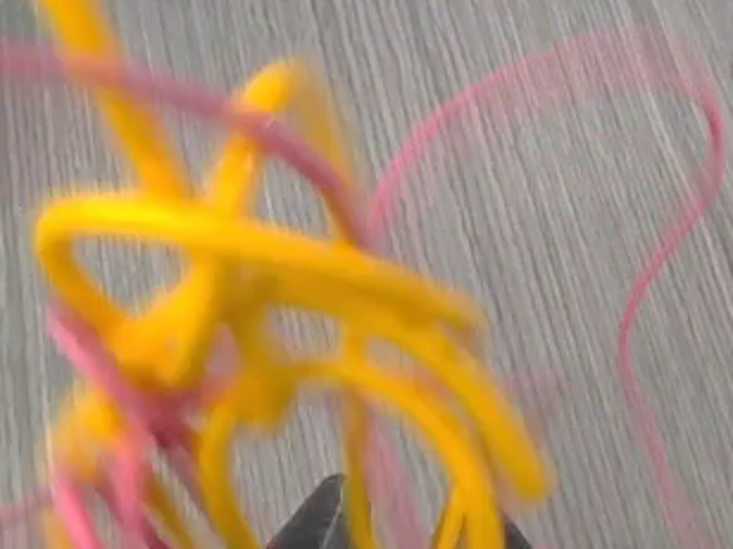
(1) For this image, determine the depth of point column 177, row 141.
Options: 50.2 centimeters | 75.2 centimeters | 33.5 centimeters | 112.7 centimeters
Solution: 33.5 centimeters
(2) Estimate the camera's range to point column 481, row 307.
Options: 51.2 centimeters | 28.8 centimeters | 16.2 centimeters
Solution: 28.8 centimeters
(3) Am I right that point column 712, row 72 is closer to the camera than point column 74, row 84, or not?
Options: No | Yes
Solution: Yes
(4) the depth at point column 393, row 505?
Options: 26.4 centimeters | 42.0 centimeters
Solution: 26.4 centimeters
(5) What distance separates point column 317, row 421 from the camera?
Options: 9.1 centimeters | 16.0 centimeters | 28.4 centimeters | 50.2 centimeters
Solution: 28.4 centimeters
(6) Could you tell me how far apart point column 393, row 505 and point column 543, row 269 really are?
Options: 7.9 centimeters | 4.3 centimeters
Solution: 7.9 centimeters
(7) Camera-to-point column 543, row 269 range?
Options: 28.9 centimeters | 13.2 centimeters | 19.6 centimeters | 42.8 centimeters
Solution: 28.9 centimeters
